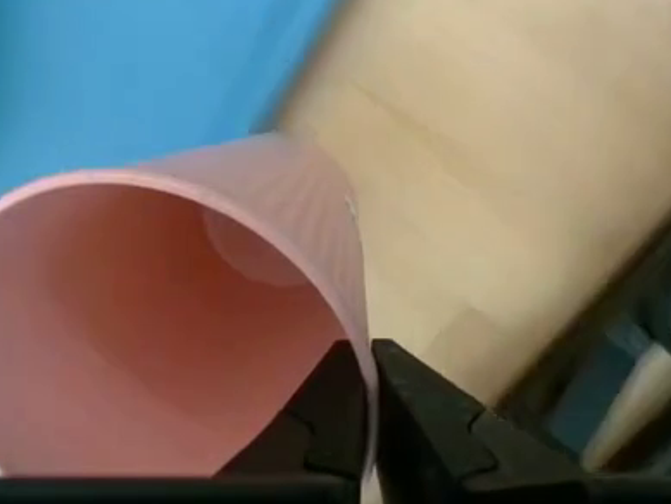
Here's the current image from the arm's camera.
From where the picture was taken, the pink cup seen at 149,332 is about 14.9 cm away.
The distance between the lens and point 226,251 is 19.1 cm.
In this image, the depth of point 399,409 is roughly 7.8 cm.
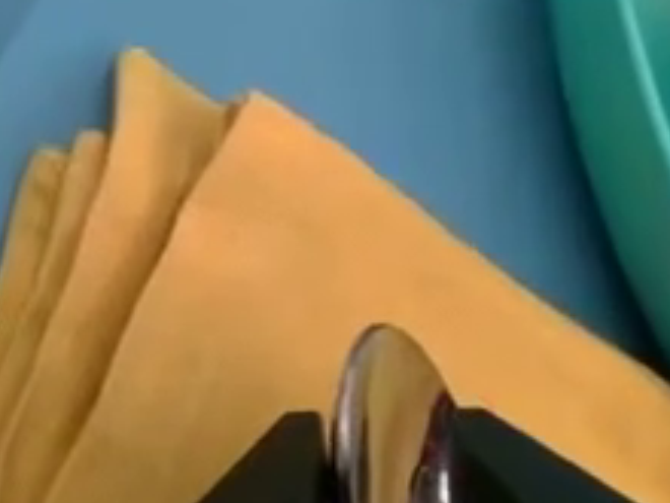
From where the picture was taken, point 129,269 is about 13.1 cm away.
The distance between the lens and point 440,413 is 10.9 cm.
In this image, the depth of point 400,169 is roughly 18.7 cm.
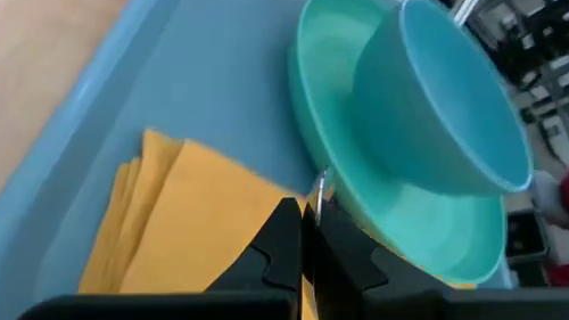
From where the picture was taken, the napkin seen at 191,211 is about 16.0 cm away.
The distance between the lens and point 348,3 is 32.0 cm.
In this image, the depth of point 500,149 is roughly 30.1 cm.
